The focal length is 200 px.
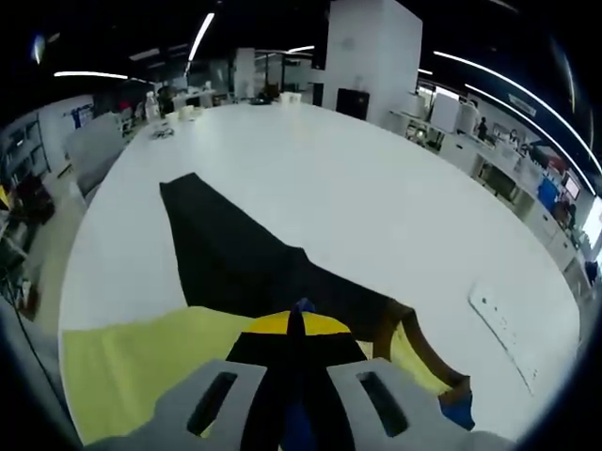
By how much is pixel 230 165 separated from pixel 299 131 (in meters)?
0.337

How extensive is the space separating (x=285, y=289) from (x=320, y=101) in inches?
132.85

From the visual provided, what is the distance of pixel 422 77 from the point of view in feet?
11.036

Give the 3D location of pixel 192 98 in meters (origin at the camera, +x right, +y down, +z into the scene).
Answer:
(-2.707, -3.315, 3.818)

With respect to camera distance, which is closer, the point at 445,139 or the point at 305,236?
the point at 305,236

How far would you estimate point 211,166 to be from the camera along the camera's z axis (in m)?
0.415

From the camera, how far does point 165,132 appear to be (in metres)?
0.655

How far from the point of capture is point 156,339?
13.7 cm

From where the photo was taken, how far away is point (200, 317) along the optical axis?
16.3cm

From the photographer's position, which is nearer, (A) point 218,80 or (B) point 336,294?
(B) point 336,294

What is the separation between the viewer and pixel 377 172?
43.3 centimetres

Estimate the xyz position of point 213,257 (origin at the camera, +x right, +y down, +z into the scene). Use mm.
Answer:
(-104, 39, 228)

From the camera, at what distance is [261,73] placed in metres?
4.363

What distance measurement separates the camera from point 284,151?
0.484 metres

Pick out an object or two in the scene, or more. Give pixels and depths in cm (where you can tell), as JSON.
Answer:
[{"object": "flat white strip", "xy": [500, 329]}, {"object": "large white oval desk", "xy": [310, 202], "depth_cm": 32.5}, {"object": "dark leg", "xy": [226, 259], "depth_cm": 22.6}, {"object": "broad white square pillar", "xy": [366, 58]}]

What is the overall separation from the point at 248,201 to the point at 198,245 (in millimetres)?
115

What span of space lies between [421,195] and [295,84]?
5.759 meters
